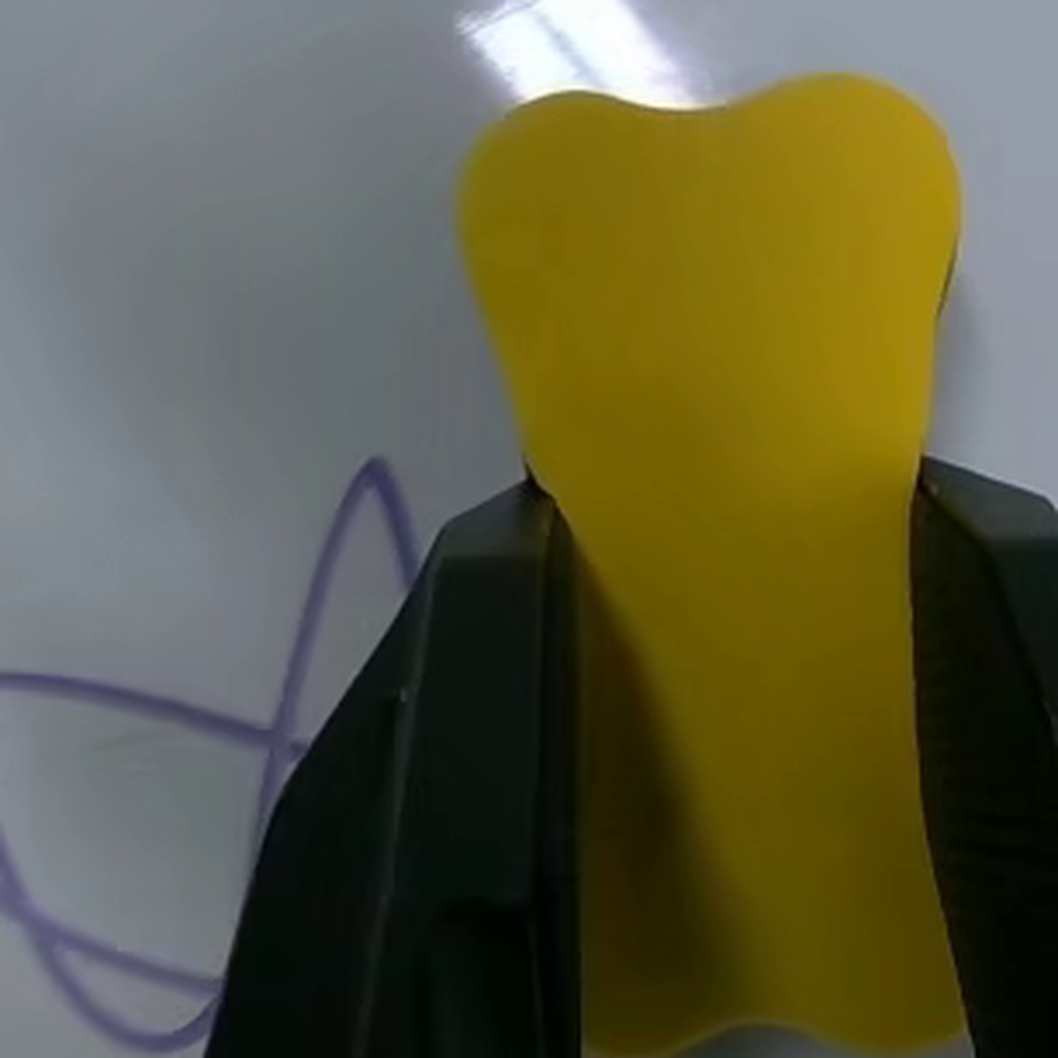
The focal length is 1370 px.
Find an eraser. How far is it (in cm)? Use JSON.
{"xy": [720, 575], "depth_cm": 9.3}
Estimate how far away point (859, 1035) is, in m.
0.092
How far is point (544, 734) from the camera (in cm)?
6.9
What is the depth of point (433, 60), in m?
0.122
